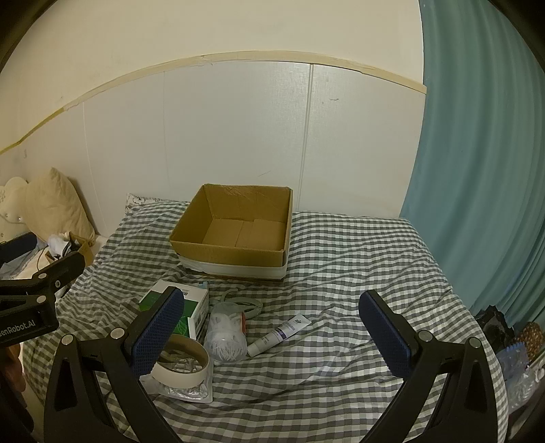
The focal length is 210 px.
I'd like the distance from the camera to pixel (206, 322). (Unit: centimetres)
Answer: 30.1 cm
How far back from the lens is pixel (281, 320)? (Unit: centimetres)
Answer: 33.4 cm
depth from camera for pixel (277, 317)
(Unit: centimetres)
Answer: 33.9 cm
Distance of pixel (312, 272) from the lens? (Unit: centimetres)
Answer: 41.9 cm
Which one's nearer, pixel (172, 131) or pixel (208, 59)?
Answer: Pixel (208, 59)
